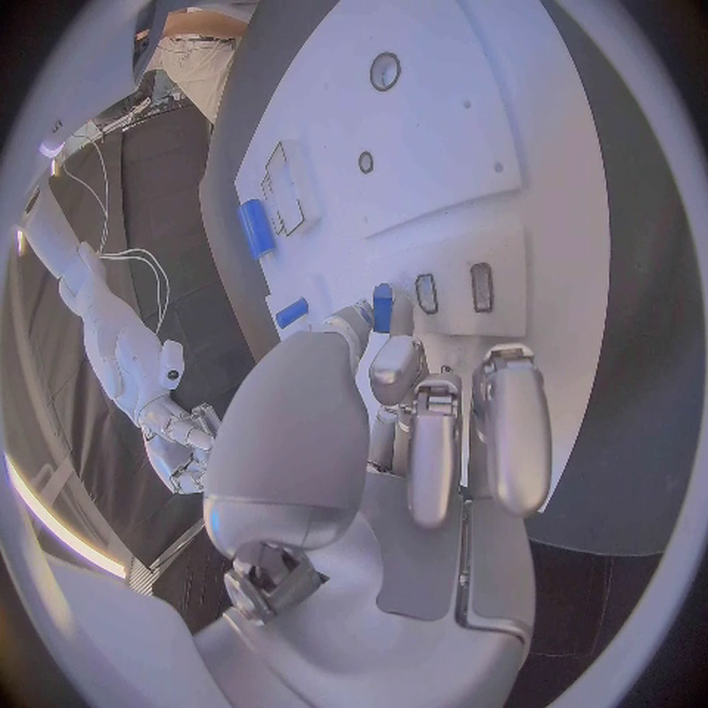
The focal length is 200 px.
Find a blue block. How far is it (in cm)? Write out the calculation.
Position in the image: (254, 220)
Opposite edges: (248, 200), (265, 252)
Apparent size = sqrt((265 - 248)^2 + (252 - 200)^2) = 55 px
Physical size: about 6.0 cm
Depth = focal length * physical size / apparent size = 200 * 6.0 / 55 = 21.8 cm
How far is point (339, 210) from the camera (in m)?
0.144
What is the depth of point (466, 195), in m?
0.082
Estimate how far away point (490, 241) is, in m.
0.085
